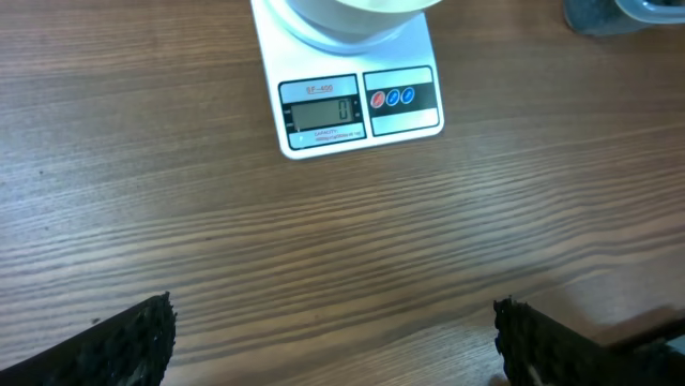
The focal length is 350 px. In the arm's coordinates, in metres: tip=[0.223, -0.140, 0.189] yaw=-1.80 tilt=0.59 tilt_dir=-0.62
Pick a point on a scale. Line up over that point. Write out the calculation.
Scale: at (353, 86)
Going straight down, the gripper lands at: (282, 254)
Error right in the picture ≈ 0.054 m
Error up in the picture ≈ 0.141 m
Picture right, in the arm's axes = (cos(yaw), sin(yaw)) = (cos(-1.80), sin(-1.80)) = (-0.227, -0.974)
Picture up, in the arm's axes = (-sin(yaw), cos(yaw)) = (0.974, -0.227)
Move = error right × picture right + error up × picture up = 0.054 × (-0.227, -0.974) + 0.141 × (0.974, -0.227) = (0.125, -0.085) m
Target = tip + move = (0.223, -0.140) + (0.125, -0.085) = (0.348, -0.225) m
Length of the move = √(0.125² + (-0.085)²) = 0.151 m
Lined up before moving (within 0.02 m)? 0.151 ≥ 0.02, so no
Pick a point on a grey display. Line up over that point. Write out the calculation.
Grey display: at (326, 113)
Going straight down, the gripper lands at: (282, 254)
Error right in the picture ≈ 0.032 m
Error up in the picture ≈ 0.116 m
Picture right, in the arm's axes = (cos(yaw), sin(yaw)) = (cos(-1.80), sin(-1.80)) = (-0.227, -0.974)
Picture up, in the arm's axes = (-sin(yaw), cos(yaw)) = (0.974, -0.227)
Move = error right × picture right + error up × picture up = 0.032 × (-0.227, -0.974) + 0.116 × (0.974, -0.227) = (0.106, -0.058) m
Target = tip + move = (0.223, -0.140) + (0.106, -0.058) = (0.329, -0.198) m
Length of the move = √(0.106² + (-0.058)²) = 0.121 m
Lined up before moving (within 0.02 m)? 0.121 ≥ 0.02, so no
